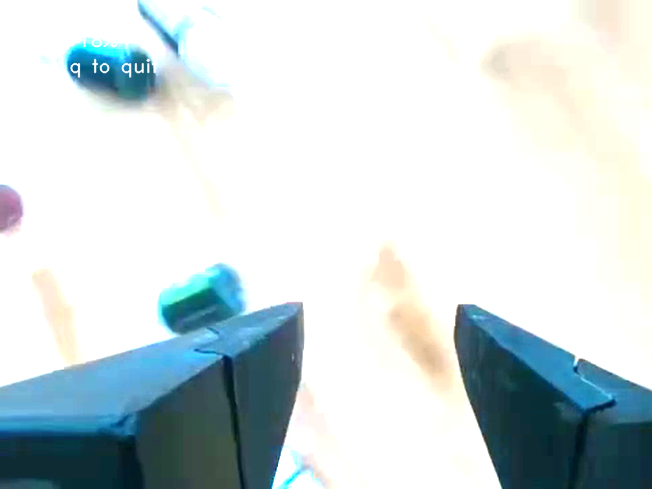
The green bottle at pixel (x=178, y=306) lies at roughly 5.9 in from the camera.
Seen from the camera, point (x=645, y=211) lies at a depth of 5.0 in.
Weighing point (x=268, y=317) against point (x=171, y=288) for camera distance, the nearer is point (x=268, y=317).
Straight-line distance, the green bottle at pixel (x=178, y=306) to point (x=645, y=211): 6.0 in.
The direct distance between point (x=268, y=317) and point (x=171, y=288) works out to 2.8 in.
